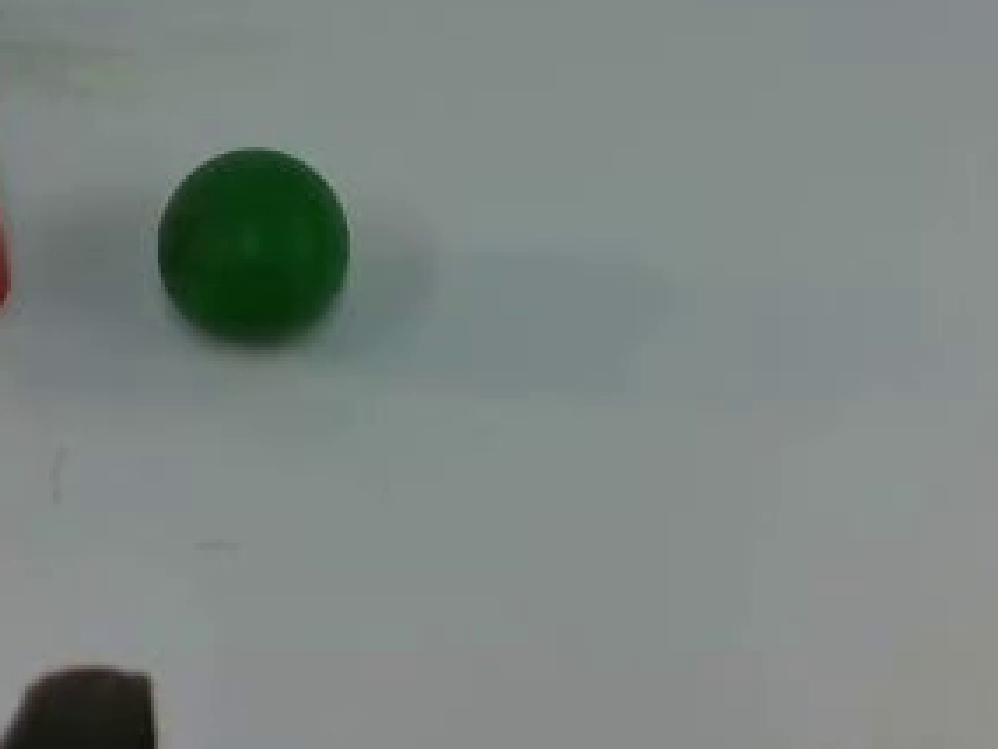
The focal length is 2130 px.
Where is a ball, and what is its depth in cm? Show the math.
Pixel: (253, 243)
Edge pixels: (253, 148), (253, 341)
Apparent size = 341 - 148 = 193 px
Real size ≈ 4.3 cm
Depth = focal length * real size / apparent size = 2130 * 4.3 / 193 = 47.5 cm
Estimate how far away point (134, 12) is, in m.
0.560
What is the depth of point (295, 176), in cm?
47.2
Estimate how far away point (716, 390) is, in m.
0.474
